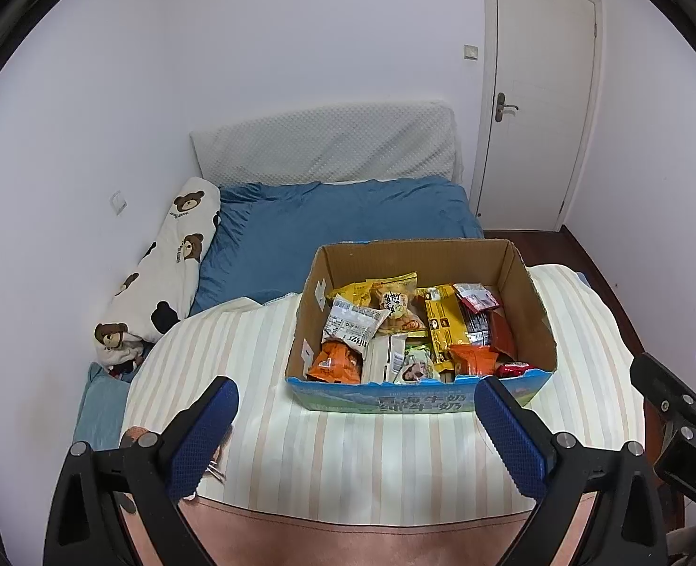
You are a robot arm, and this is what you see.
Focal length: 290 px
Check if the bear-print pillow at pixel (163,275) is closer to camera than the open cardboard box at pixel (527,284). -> No
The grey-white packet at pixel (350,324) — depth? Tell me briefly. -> Roughly 0.45 meters from the viewpoint.
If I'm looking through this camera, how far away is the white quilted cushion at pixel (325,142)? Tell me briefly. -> 1.56 meters from the camera.
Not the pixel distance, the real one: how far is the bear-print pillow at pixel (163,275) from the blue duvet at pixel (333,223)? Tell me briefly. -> 0.86 meters or so.
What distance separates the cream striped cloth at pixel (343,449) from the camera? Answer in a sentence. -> The depth is 0.36 meters.
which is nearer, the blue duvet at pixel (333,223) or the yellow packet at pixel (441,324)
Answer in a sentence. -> The yellow packet is the nearer one.
